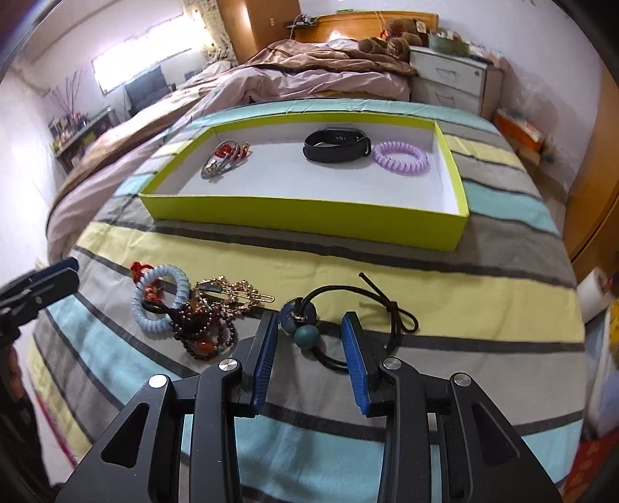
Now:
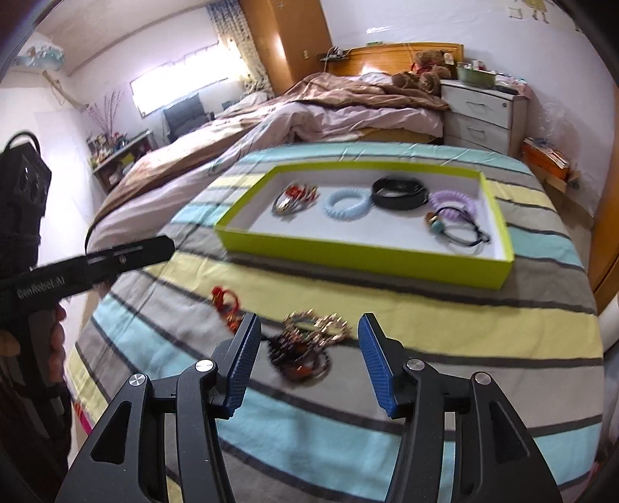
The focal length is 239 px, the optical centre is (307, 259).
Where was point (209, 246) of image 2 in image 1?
[141, 216]
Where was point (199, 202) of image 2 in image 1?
[140, 173]
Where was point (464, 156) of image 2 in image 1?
[422, 112]
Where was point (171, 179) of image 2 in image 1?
[125, 153]
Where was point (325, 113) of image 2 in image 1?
[282, 77]
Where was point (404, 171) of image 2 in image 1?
[346, 122]
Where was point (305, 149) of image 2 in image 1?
[251, 109]
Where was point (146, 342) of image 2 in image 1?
[81, 321]
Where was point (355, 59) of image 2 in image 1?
[323, 26]
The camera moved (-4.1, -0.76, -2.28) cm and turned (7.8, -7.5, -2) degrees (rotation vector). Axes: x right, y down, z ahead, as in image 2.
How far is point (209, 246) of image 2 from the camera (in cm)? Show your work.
In image 1: (141, 216)
Lens distortion: too large to triangulate
Depth ~ 27.4 cm
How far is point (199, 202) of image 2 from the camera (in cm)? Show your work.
In image 1: (140, 173)
Lens distortion: too large to triangulate
Depth ~ 37.3 cm
